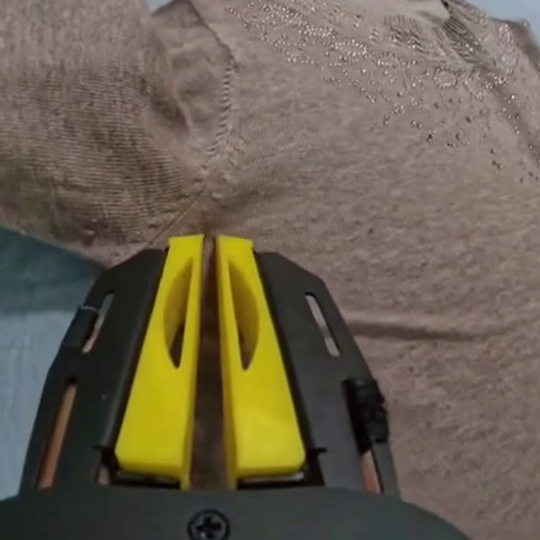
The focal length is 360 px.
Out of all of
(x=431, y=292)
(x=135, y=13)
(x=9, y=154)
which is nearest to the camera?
(x=9, y=154)

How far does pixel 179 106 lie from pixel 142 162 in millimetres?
54

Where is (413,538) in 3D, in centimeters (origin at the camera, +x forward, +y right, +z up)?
(4.9, 2.6, -4.5)

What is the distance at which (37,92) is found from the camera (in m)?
0.11

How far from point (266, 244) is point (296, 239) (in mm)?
17

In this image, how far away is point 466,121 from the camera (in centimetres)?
24.5

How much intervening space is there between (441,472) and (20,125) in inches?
9.96

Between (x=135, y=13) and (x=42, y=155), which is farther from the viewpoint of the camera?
(x=135, y=13)

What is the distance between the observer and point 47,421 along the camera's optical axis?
2.42 inches

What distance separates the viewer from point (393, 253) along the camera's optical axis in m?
0.19

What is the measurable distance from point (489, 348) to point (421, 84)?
19.4 centimetres

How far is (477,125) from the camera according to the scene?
246 millimetres

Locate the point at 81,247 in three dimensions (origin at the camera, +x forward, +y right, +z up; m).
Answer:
(0.134, -0.077, 0.009)

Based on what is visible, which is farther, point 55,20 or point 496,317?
point 496,317

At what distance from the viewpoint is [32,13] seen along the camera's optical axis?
11.4 cm

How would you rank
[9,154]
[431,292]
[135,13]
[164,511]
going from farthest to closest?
1. [431,292]
2. [135,13]
3. [9,154]
4. [164,511]

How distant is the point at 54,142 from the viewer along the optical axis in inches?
4.62

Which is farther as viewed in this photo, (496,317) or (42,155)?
(496,317)

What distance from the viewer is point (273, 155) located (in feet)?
0.64

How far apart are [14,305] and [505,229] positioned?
0.30 m

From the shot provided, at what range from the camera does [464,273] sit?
0.656 feet

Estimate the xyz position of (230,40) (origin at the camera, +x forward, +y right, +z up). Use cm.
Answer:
(22.0, -2.3, 16.1)

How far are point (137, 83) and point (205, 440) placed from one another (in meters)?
0.17
